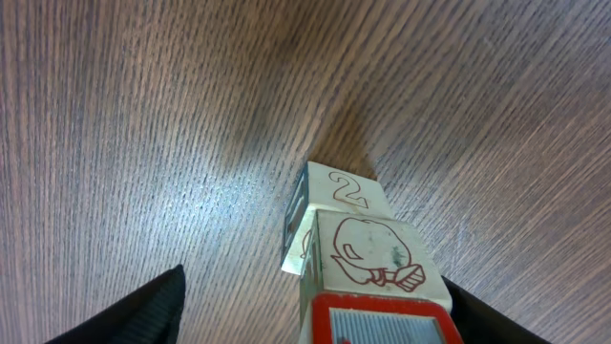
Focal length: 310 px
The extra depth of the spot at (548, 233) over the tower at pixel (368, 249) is 56 mm.
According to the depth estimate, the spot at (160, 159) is 119 mm from the camera.
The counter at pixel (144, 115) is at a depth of 111 mm.
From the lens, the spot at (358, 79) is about 105 mm away.
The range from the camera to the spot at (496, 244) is 138 mm.
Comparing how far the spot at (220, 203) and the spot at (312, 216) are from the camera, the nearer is the spot at (312, 216).
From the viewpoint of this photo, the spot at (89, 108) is 109 mm away.
